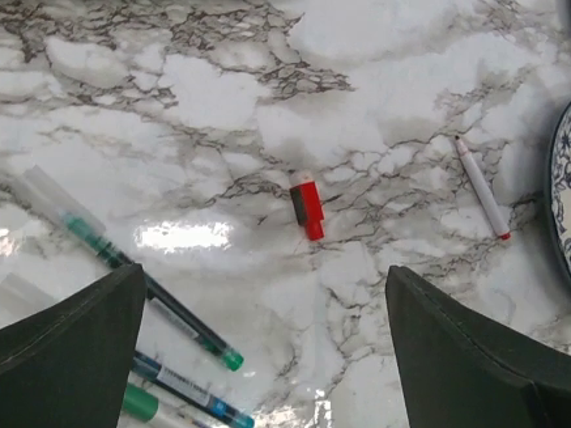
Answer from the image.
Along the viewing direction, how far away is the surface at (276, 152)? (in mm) Approx. 304mm
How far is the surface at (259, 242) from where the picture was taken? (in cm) Approx. 29.0cm
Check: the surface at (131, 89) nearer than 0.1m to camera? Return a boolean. False
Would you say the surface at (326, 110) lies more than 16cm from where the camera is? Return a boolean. True
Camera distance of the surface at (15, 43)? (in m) Approx. 0.244m
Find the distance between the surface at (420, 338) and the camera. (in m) Approx. 0.116m
